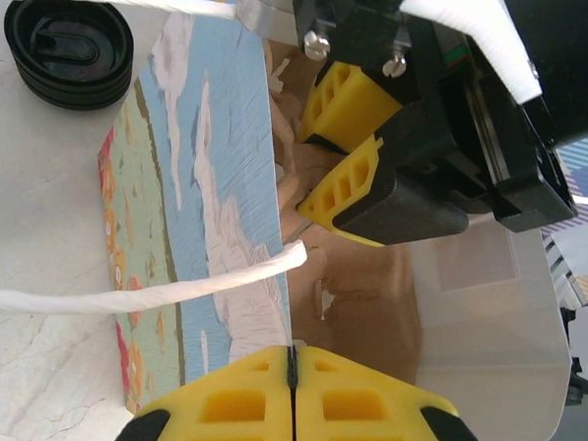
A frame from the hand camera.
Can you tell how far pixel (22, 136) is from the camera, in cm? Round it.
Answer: 32
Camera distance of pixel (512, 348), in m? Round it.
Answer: 0.18
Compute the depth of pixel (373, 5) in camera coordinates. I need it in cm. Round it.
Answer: 8
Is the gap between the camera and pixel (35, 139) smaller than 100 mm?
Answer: no
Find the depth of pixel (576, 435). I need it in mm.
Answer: 535
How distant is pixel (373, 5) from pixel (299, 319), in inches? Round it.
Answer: 6
